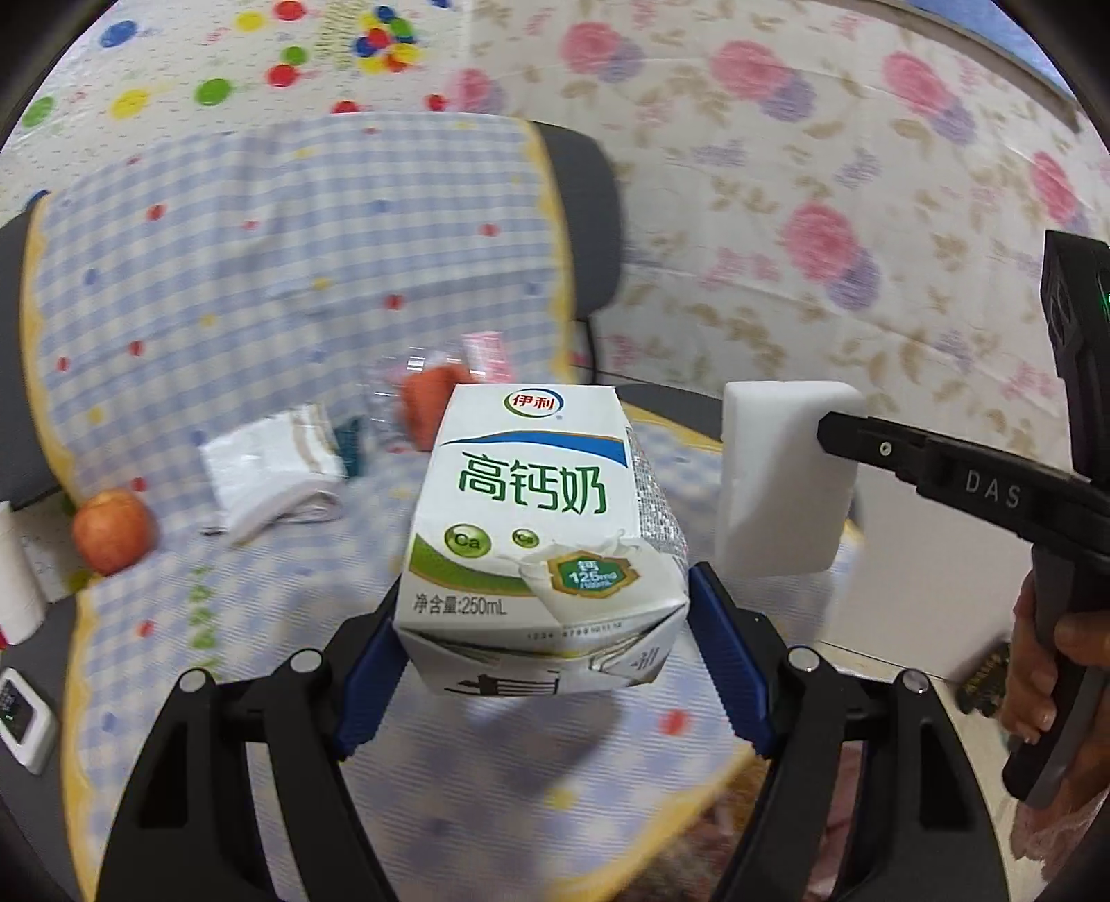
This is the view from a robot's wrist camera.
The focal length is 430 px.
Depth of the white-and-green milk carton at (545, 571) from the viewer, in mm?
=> 99 mm
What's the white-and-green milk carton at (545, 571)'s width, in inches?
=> 2.8 in
